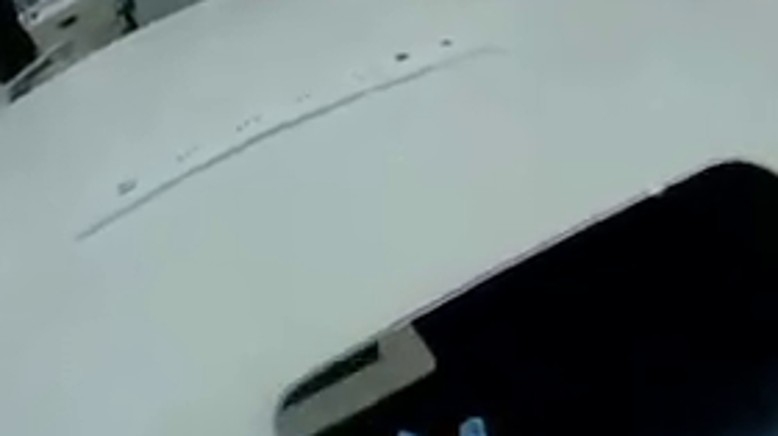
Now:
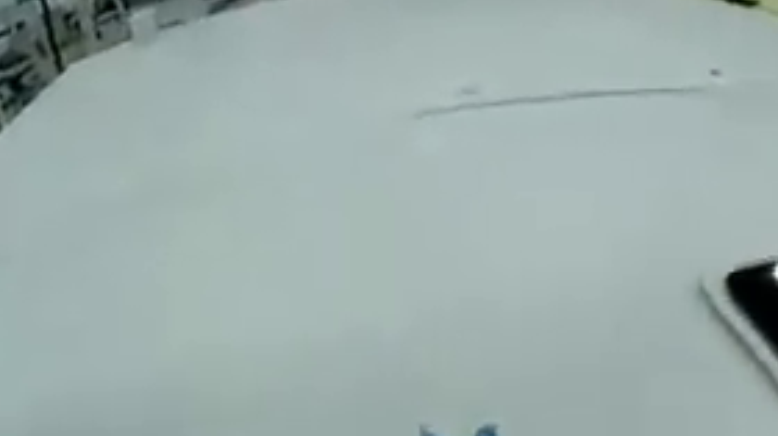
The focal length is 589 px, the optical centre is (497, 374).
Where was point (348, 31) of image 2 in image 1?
[70, 125]
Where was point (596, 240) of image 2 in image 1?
[181, 380]
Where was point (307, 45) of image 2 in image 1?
[31, 157]
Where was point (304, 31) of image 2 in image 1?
[37, 135]
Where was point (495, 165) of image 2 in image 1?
[121, 295]
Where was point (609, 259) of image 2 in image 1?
[188, 405]
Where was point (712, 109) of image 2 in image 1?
[382, 114]
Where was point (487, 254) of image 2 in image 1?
[87, 431]
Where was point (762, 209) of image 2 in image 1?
[388, 258]
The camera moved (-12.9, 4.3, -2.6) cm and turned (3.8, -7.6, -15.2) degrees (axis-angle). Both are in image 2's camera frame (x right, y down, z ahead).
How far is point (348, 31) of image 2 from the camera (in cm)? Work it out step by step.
In image 1: (70, 125)
Lens distortion: too large to triangulate
Depth ≈ 50.6 cm
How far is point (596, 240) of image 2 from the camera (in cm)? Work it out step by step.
In image 1: (181, 380)
Lens distortion: too large to triangulate
Depth ≈ 23.5 cm
